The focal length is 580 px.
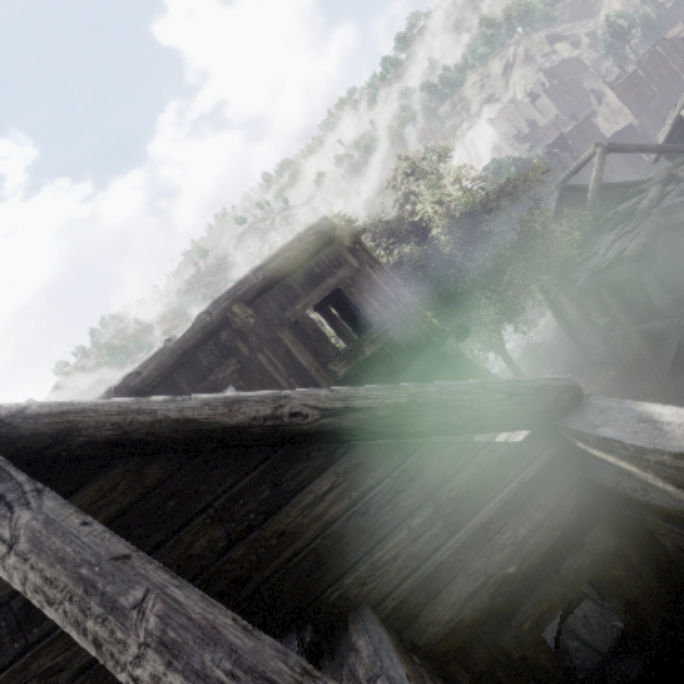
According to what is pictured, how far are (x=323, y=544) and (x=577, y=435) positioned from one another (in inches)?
87.4

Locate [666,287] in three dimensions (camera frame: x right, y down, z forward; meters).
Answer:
(12.49, -2.16, 21.90)

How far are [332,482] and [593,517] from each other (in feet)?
7.90

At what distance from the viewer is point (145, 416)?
4606 millimetres

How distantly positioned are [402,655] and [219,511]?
5.39 feet

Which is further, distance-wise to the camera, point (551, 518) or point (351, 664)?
point (551, 518)

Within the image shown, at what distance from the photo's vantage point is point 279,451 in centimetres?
488

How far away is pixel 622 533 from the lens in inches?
216

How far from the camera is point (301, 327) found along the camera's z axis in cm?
977

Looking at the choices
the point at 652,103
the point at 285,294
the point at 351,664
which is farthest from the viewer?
the point at 652,103

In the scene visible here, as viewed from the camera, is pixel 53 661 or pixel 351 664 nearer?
pixel 351 664

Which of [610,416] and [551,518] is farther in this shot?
[551,518]

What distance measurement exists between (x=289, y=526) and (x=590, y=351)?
89.9 feet

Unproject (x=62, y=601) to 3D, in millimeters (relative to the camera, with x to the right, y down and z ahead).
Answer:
(-1266, 1148, 2940)

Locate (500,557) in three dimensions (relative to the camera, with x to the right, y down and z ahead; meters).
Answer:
(1.32, 1.73, 5.10)

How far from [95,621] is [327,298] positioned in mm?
11551

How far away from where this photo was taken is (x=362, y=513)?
4.93 m

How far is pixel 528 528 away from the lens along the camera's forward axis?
516 cm

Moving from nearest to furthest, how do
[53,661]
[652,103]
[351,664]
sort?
[351,664]
[53,661]
[652,103]

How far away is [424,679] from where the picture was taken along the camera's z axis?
4306 millimetres

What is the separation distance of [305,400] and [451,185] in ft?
56.7

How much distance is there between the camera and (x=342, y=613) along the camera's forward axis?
4.87 m

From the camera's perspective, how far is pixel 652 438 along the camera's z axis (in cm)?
404
